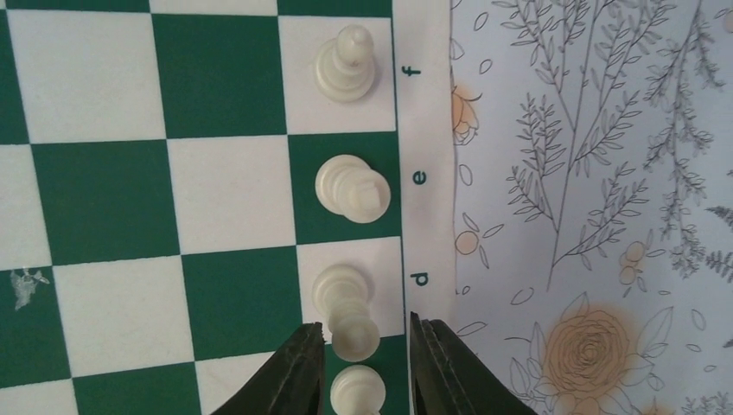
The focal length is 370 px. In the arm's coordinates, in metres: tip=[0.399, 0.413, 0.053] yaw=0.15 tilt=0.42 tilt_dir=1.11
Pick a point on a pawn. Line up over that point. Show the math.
Pawn: at (340, 285)
Going straight down, the gripper lands at: (371, 334)
Offset right in the image: about -0.004 m
Offset up in the image: about 0.006 m
Image right, in the arm's axes = (cos(yaw), sin(yaw)) = (cos(0.15), sin(0.15)) = (0.989, 0.149)
Image up, in the arm's axes = (-sin(yaw), cos(yaw)) = (-0.149, 0.989)
Move = offset right * image right + offset up * image up = -0.004 * (0.989, 0.149) + 0.006 * (-0.149, 0.989) = (-0.005, 0.005) m
Target = tip + move = (0.399, 0.413) + (-0.005, 0.005) = (0.394, 0.418) m
Length of the move = sqrt((-0.005)^2 + 0.005^2) = 0.007 m
Already lined up (within 0.02 m)? 0.007 < 0.02, so yes
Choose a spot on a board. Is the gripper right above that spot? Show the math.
Board: at (174, 130)
Going straight down, the gripper lands at: (371, 334)
Offset right in the image: about -0.055 m
Offset up in the image: about 0.058 m
Image right, in the arm's axes = (cos(yaw), sin(yaw)) = (cos(0.15), sin(0.15)) = (0.989, 0.149)
Image up, in the arm's axes = (-sin(yaw), cos(yaw)) = (-0.149, 0.989)
Move = offset right * image right + offset up * image up = -0.055 * (0.989, 0.149) + 0.058 * (-0.149, 0.989) = (-0.063, 0.049) m
Target = tip + move = (0.399, 0.413) + (-0.063, 0.049) = (0.336, 0.462) m
Length of the move = sqrt((-0.063)^2 + 0.049^2) = 0.080 m
Lined up (within 0.02 m)? 0.080 >= 0.02, so no
